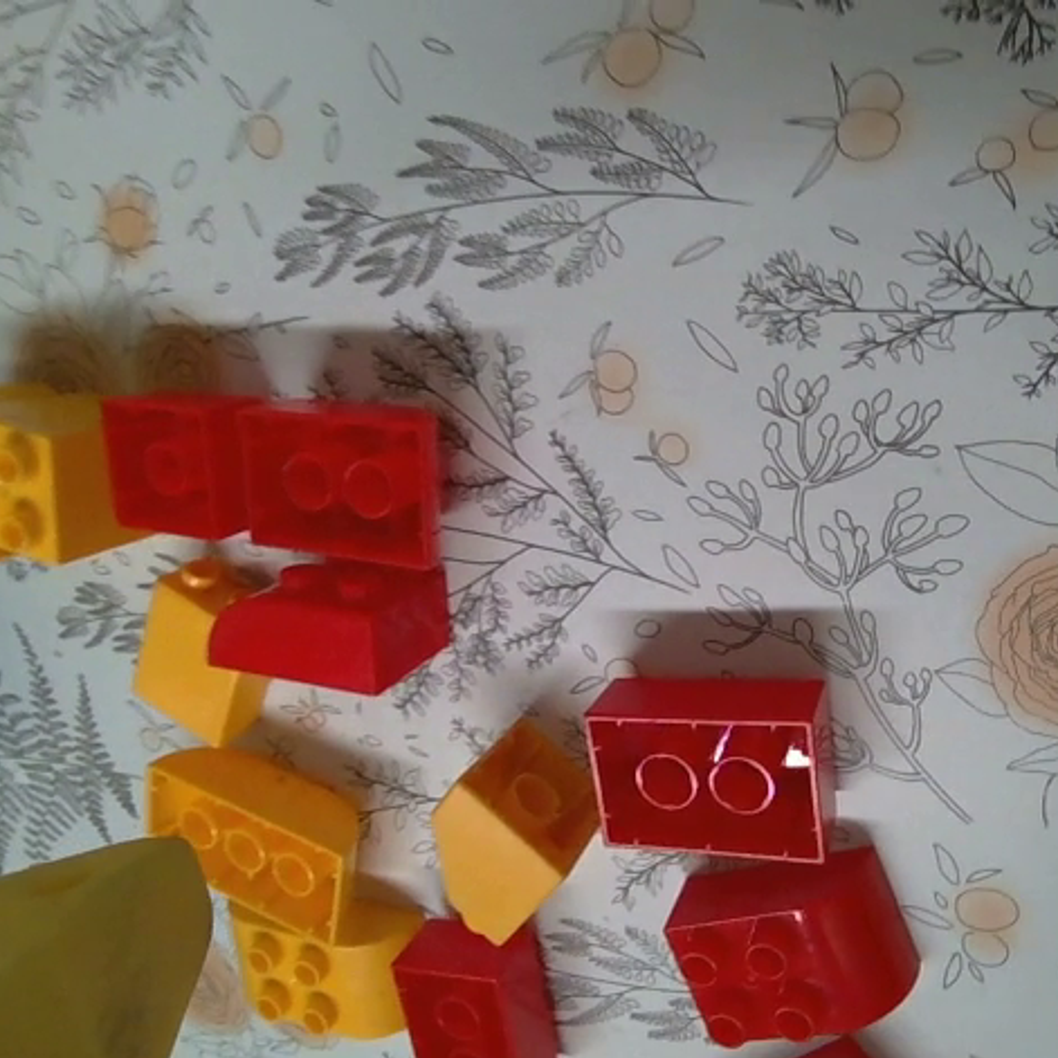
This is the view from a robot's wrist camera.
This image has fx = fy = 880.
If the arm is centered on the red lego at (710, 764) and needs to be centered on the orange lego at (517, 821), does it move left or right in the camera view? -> Left.
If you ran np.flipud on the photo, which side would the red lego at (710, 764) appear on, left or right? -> Right.
